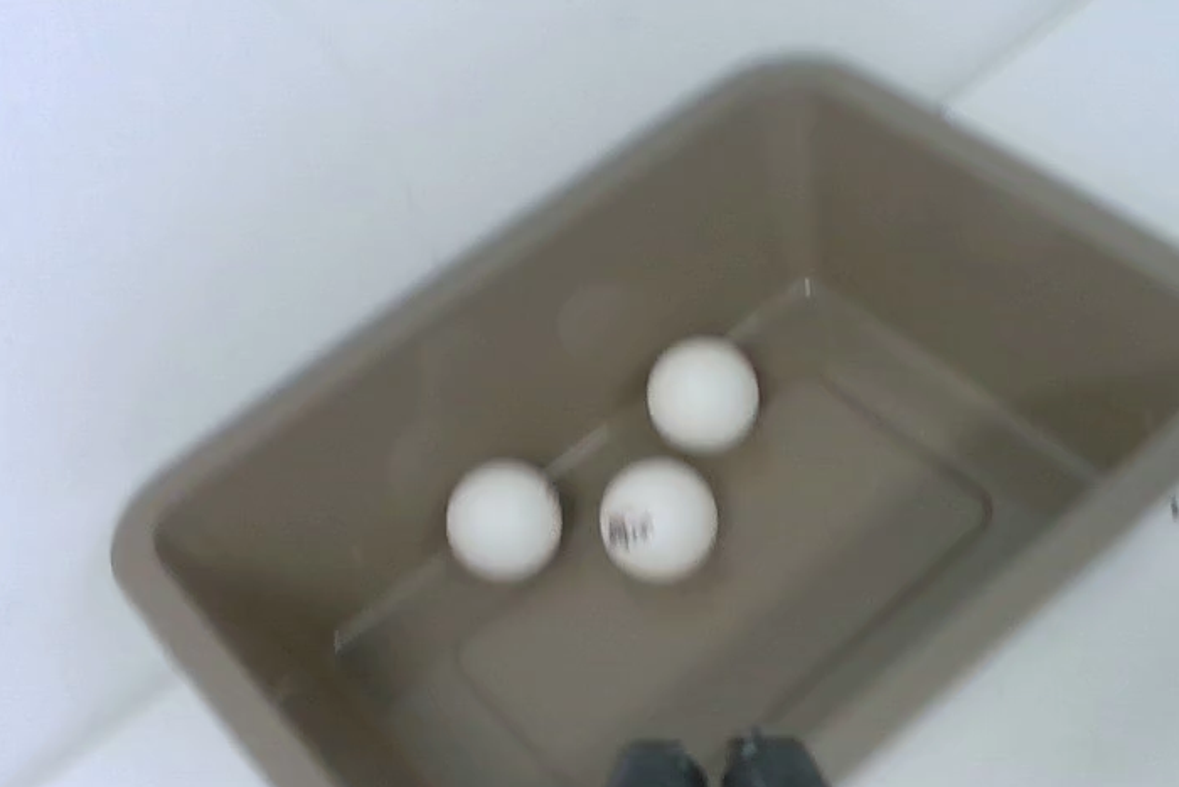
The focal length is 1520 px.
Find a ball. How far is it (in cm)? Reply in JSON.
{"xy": [659, 503], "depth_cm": 50.0}
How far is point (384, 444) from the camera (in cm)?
50.3
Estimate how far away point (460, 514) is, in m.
0.52
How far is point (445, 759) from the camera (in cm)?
50.2
